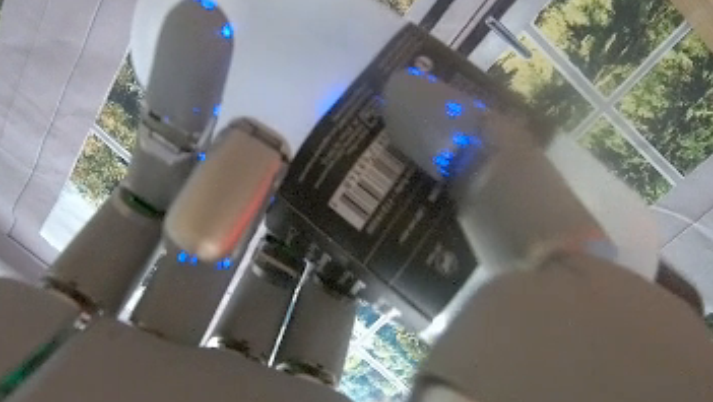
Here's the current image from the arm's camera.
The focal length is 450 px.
Query: Going by depth from the camera, is the point at (575, 15) the nearer one relative to the point at (382, 378)? Answer in JSON.
Result: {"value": true}
Query: How far does the point at (409, 356) lie from the point of view of this shot? Report lengths in centimetres. A rough figure will do. Answer in JSON.
Result: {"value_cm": 63}
Query: Say the depth of the point at (691, 3). Report lengths in centimetres. A rough figure will do. Answer in JSON.
Result: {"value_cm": 46}
Query: The point at (575, 15) and the point at (382, 378): distance? Report lengths in centimetres. A rough figure will do. Answer in JSON.
Result: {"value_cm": 46}
Query: Estimate, in the real 3D scene, the distance from the point at (409, 356) to the point at (494, 49). Report lengths in centimetres. A rough figure will do. Answer in JSON.
Result: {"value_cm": 37}
Query: Please compute the straight-line distance between the point at (691, 3) and the point at (78, 204). Report lengths in centimetres. A rough figure will do. Answer in JSON.
Result: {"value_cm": 71}
Query: What distance is the point at (494, 49) from the camera at? Report lengths in centimetres. A rough figure will do. Answer in JSON.
Result: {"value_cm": 50}
Query: Quick sanity check: the point at (78, 204) more than 30 centimetres out from the camera? Answer in JSON.
Result: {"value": true}
